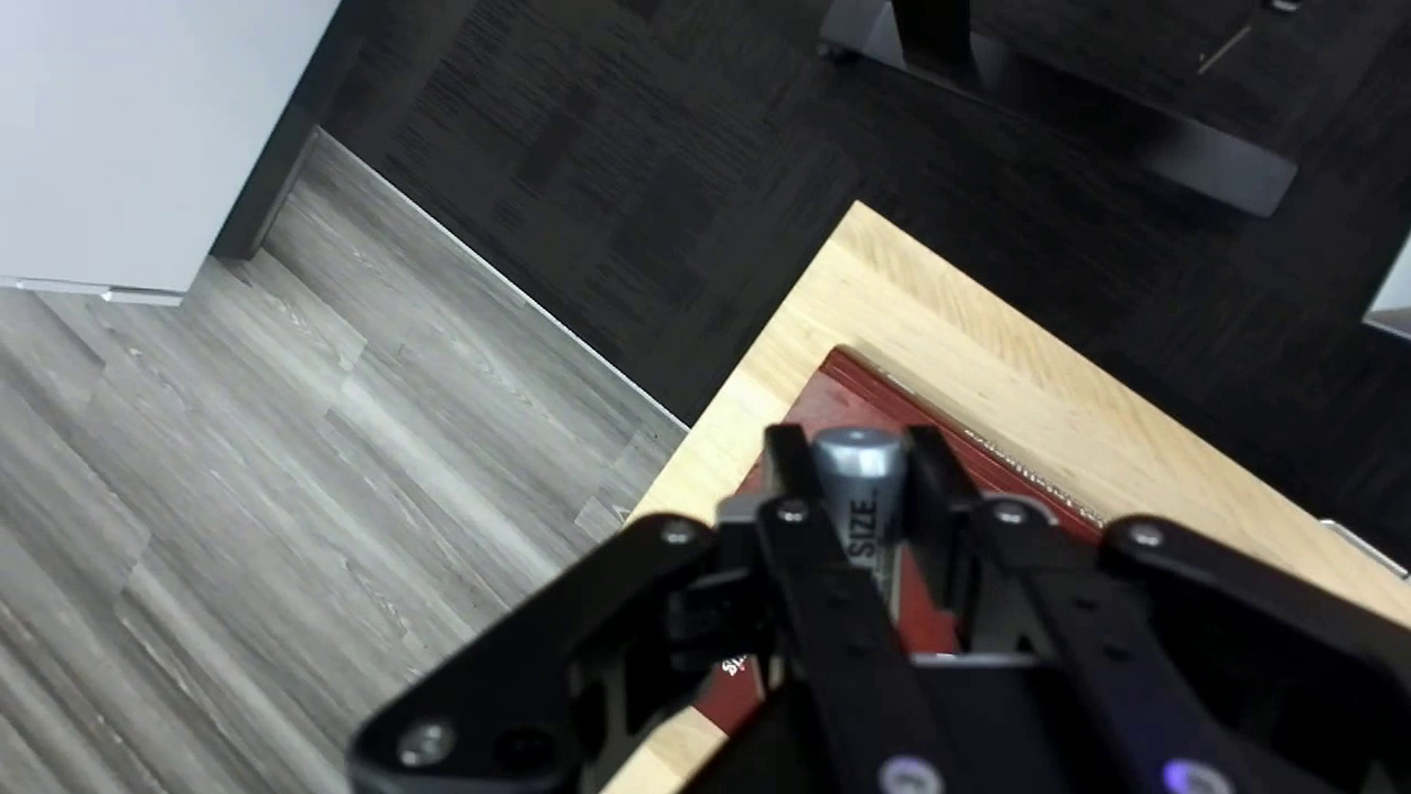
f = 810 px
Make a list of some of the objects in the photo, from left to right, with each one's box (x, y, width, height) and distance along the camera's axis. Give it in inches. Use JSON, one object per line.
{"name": "white cabinet", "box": [0, 0, 338, 300], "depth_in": 49.5}
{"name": "black metal furniture base", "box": [211, 0, 160, 260], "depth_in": 61.5}
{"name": "red hardcover book", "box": [696, 347, 405, 386], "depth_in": 15.4}
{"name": "black metal furniture base", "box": [820, 0, 477, 217], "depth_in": 42.2}

